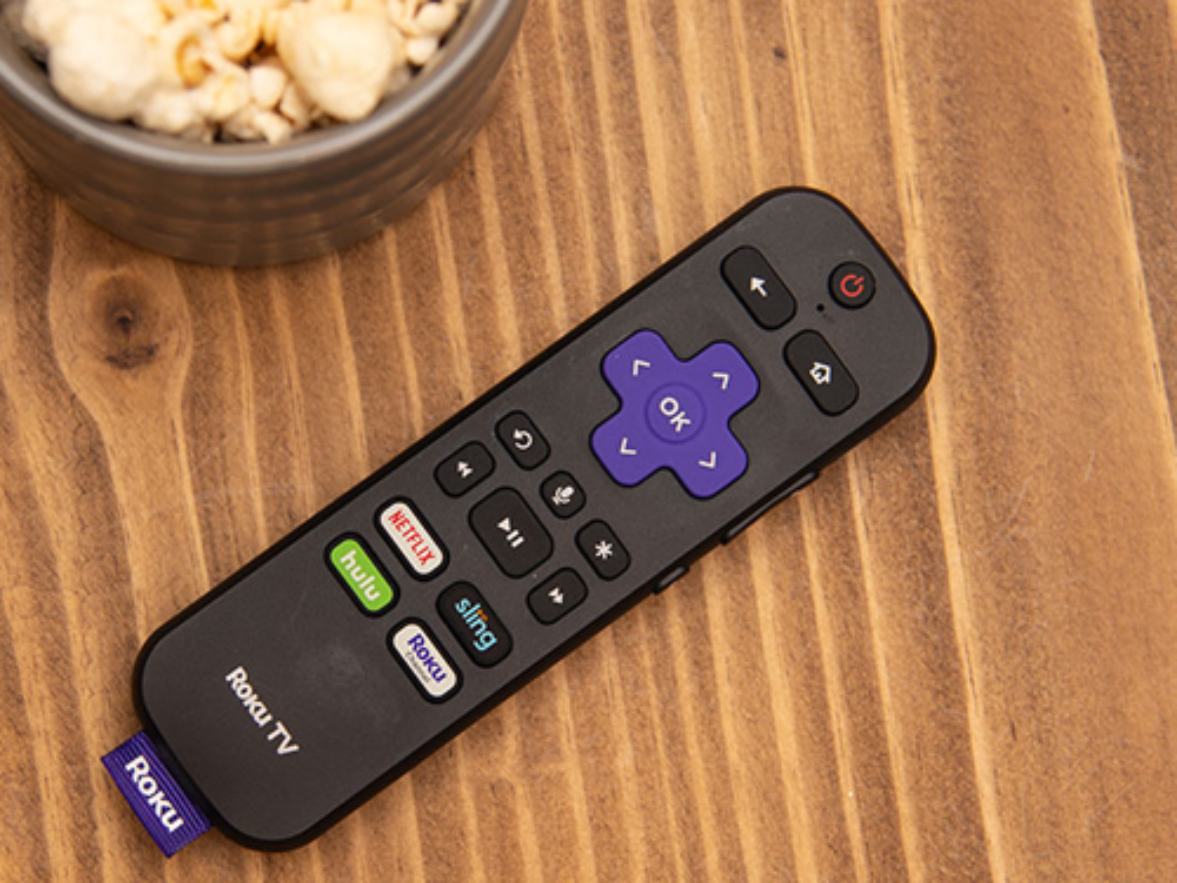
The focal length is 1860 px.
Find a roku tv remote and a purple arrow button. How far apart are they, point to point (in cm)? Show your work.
Roku tv remote: pixel (530, 521), depth ≈ 29.1 cm
Purple arrow button: pixel (674, 413), depth ≈ 29.3 cm
Gap across the image ≈ 2.8 cm
Depth gap = 29.3 - 29.1 = 0.2 cm
Total distance = sqrt(gap across the image^2 + depth gap^2) = sqrt(2.8^2 + 0.2^2) = 2.8 cm
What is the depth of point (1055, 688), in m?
0.302
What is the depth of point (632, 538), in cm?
29.2
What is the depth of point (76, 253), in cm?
29.4
